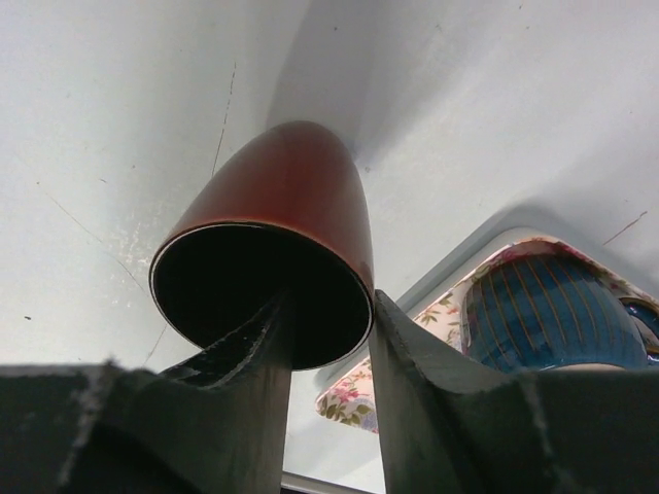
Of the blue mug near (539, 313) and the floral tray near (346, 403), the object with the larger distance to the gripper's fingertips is the floral tray.
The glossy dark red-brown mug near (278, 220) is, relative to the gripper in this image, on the left.
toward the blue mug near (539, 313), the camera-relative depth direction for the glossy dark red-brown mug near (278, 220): farther
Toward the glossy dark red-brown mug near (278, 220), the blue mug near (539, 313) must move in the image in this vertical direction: up.
